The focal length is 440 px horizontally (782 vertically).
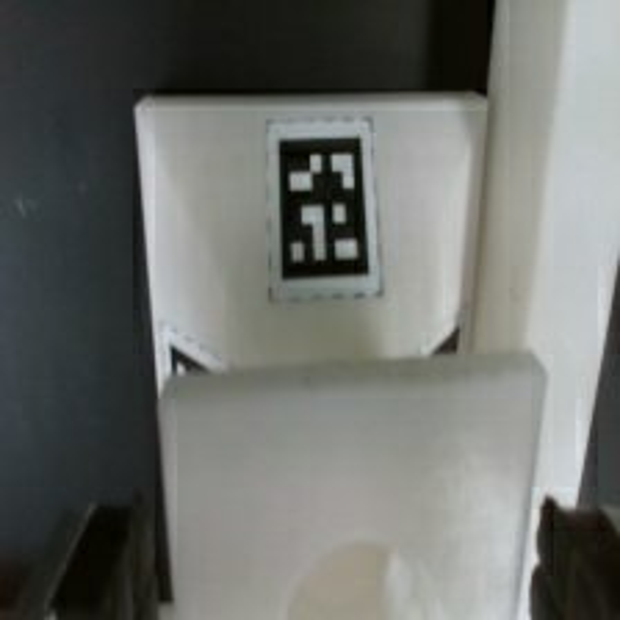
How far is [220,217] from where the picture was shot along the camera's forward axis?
0.298 ft

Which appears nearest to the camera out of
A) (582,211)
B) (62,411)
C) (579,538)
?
(579,538)

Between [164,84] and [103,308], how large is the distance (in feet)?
0.129

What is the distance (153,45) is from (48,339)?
55mm

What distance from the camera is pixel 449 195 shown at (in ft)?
0.374

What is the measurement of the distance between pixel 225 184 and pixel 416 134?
4.9 cm

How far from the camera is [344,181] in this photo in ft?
0.303

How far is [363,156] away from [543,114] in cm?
3.9

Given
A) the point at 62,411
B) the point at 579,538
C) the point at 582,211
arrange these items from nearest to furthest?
the point at 579,538
the point at 582,211
the point at 62,411

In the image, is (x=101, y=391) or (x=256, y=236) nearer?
(x=256, y=236)

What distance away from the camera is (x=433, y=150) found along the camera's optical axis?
0.112 meters

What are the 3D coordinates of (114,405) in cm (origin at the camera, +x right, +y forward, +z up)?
(-5.8, 12.8, -1.6)

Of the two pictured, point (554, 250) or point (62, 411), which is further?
point (62, 411)

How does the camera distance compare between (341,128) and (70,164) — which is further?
(70,164)

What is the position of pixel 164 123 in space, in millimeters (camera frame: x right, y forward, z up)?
(-30, 89, 21)

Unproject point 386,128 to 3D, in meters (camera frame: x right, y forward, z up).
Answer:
(0.016, 0.097, 0.022)

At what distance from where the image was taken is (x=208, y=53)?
11.0cm

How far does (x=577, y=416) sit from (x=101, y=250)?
0.123m

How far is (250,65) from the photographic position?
112 millimetres

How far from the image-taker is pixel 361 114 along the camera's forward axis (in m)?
0.092

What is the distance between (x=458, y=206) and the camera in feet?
0.377

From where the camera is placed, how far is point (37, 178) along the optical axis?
113mm

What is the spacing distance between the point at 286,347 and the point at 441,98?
5.5 cm
